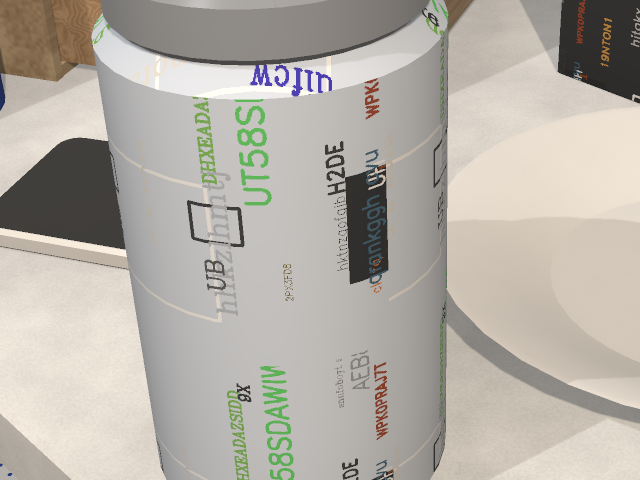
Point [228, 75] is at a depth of 10.0 in.
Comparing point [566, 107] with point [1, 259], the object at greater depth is point [566, 107].
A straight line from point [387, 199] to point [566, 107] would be 10.5 in long.
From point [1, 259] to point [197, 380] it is 6.8 in.
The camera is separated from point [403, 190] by 11.0 in.
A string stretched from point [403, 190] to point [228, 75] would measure 1.9 in.
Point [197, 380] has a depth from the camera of 11.8 in.
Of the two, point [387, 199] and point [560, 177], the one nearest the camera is point [387, 199].
